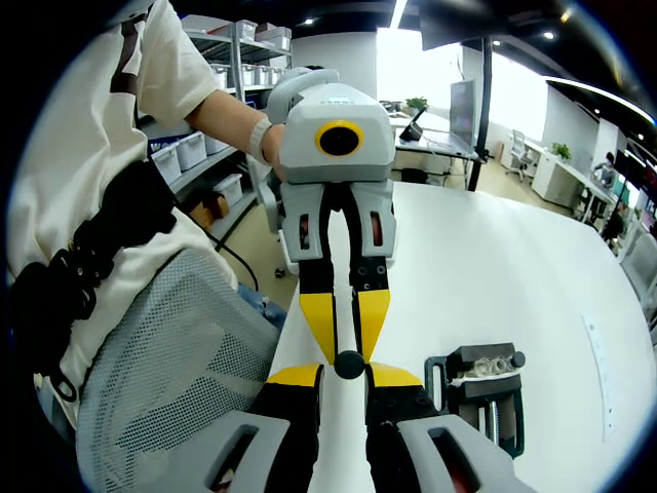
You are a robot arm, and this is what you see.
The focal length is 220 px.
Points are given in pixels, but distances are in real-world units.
Straight-line distance, the point at (507, 350) to the point at (370, 82): 428.8 cm.
The distance from the camera to the point at (370, 82) is 290.6 cm.
As far as I can tell, the point at (222, 293) is 21.3 cm from the camera.
The difference in camera distance, the point at (468, 123) minus the point at (275, 325), is 15.2 cm.
As far as I can tell, the point at (461, 278) is 32.2 cm from the camera.
